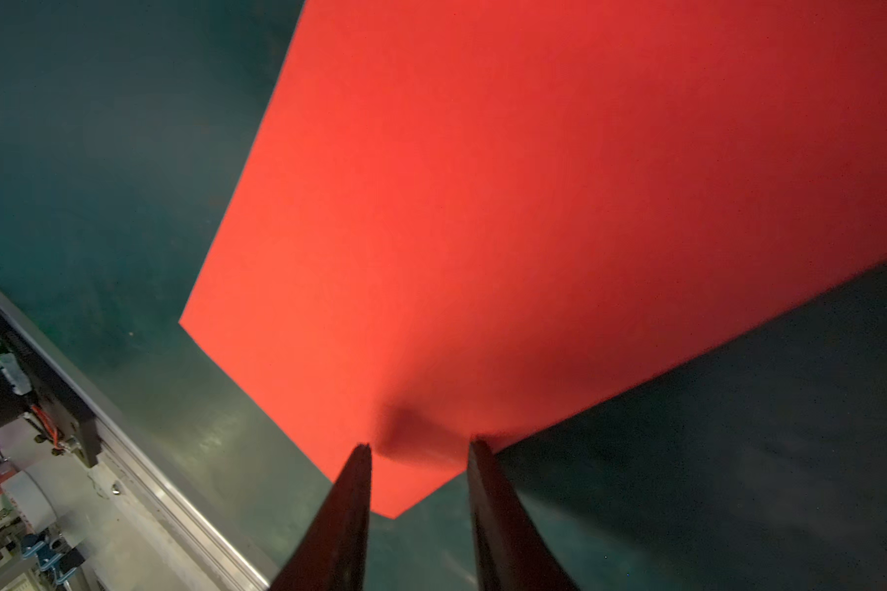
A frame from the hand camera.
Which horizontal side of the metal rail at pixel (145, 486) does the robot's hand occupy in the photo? Right.
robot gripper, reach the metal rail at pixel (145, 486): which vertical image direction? Down.
